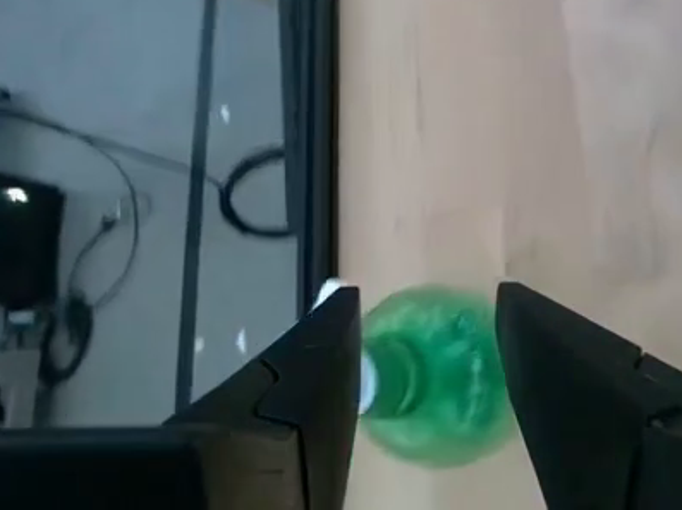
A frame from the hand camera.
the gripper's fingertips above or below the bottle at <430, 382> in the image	above
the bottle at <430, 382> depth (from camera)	24 cm
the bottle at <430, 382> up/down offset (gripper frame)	down: 10 cm
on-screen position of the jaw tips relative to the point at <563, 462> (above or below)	above
